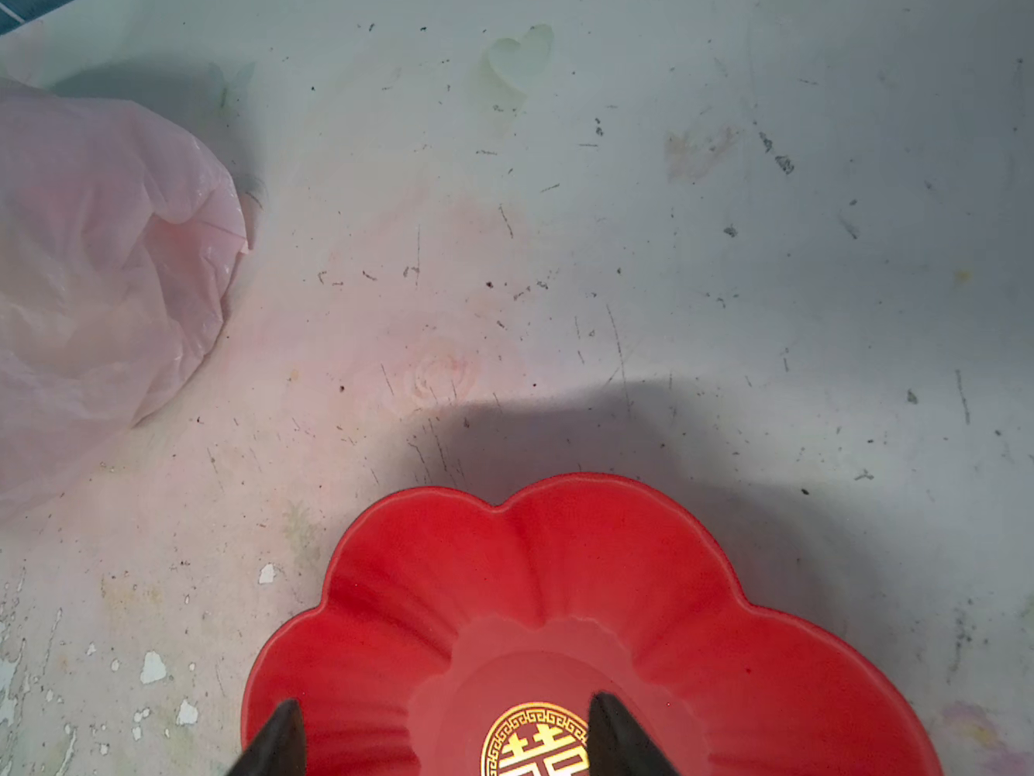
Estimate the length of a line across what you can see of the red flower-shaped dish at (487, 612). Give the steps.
Real span ≈ 23.0 cm
Edges: (252, 671), (877, 671)
Span in the image = 877 − 252 = 625 px
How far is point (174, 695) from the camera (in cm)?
31.2
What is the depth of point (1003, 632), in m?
0.186
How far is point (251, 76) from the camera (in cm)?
33.6
